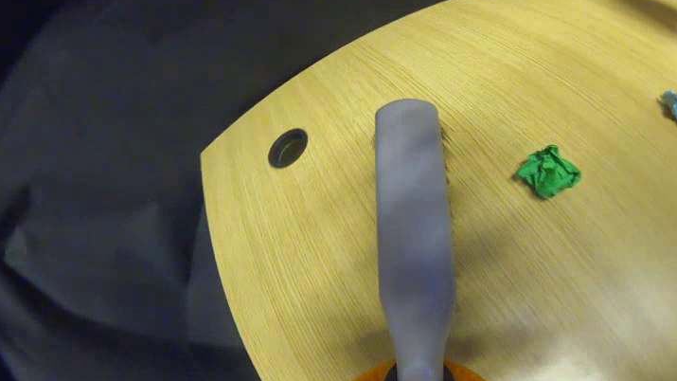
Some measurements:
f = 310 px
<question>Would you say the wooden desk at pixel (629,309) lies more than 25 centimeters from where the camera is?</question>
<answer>No.</answer>
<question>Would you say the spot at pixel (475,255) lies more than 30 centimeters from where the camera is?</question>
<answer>No.</answer>
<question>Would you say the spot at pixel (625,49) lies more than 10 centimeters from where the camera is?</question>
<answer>Yes.</answer>
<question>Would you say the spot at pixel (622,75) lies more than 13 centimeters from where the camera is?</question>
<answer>Yes.</answer>
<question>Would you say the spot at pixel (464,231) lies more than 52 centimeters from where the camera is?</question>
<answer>No.</answer>
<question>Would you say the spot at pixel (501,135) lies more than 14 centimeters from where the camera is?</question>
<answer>Yes.</answer>
